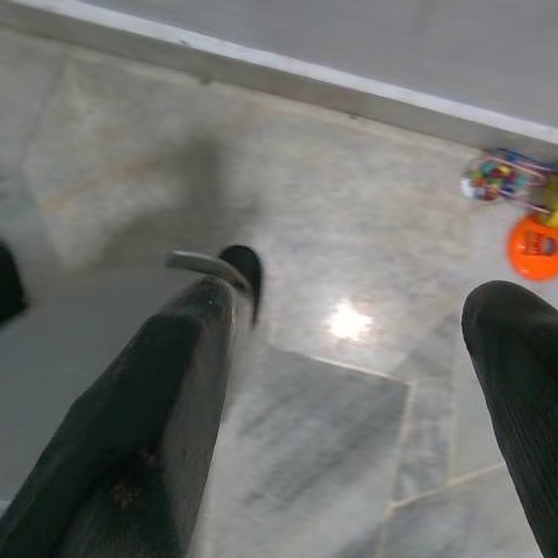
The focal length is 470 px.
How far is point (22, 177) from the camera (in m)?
0.614
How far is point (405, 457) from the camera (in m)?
0.644
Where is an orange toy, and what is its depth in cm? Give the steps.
Location: (538, 249)
Endpoints: (542, 281), (545, 226)
Span in the image = sqrt((545 - 542)^2 + (281 - 226)^2) = 55 px
Actual span ≈ 7.5 cm
Depth = focal length * actual span / span in the image = 470 * 7.5 / 55 = 64.1 cm
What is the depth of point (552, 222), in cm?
58.3
